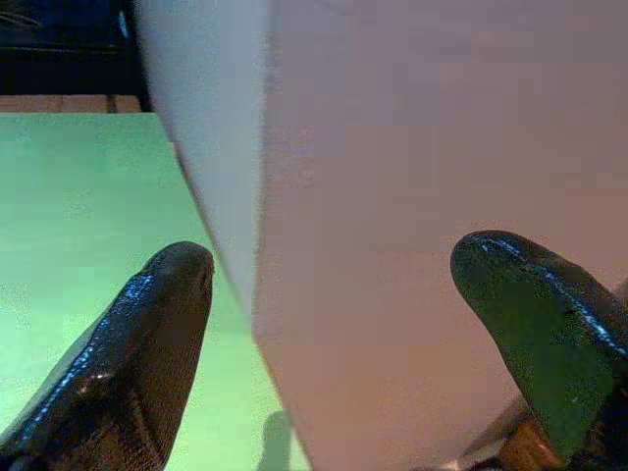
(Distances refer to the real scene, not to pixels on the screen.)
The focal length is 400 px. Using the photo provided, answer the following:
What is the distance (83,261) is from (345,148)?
8.69 inches

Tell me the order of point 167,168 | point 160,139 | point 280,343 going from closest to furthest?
1. point 280,343
2. point 167,168
3. point 160,139

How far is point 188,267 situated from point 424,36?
0.158 metres

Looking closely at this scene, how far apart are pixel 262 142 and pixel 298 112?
22 mm

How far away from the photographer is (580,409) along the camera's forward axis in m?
0.064

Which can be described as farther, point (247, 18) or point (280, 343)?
point (280, 343)

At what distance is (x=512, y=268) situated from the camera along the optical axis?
0.078m

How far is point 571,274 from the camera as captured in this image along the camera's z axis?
0.069 meters

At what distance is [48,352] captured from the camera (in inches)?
9.08

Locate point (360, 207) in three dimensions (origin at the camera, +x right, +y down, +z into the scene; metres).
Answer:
(0.028, -0.015, 0.230)

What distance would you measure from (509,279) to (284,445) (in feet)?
0.582

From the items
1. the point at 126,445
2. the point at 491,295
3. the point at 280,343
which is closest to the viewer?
the point at 126,445

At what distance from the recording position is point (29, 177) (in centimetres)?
38.2

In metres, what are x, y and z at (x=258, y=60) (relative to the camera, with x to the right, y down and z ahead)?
(-0.022, -0.071, 0.163)

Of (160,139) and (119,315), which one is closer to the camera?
(119,315)

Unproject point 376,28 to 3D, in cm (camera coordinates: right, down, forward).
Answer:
(2.8, -8.9, 17.2)

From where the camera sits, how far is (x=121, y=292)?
71 mm

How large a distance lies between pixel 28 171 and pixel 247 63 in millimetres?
334

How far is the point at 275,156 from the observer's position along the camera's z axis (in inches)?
7.54

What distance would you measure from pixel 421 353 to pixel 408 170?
20.8cm

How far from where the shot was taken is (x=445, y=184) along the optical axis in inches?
9.60

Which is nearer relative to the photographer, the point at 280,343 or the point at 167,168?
the point at 280,343

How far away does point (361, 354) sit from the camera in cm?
32.8
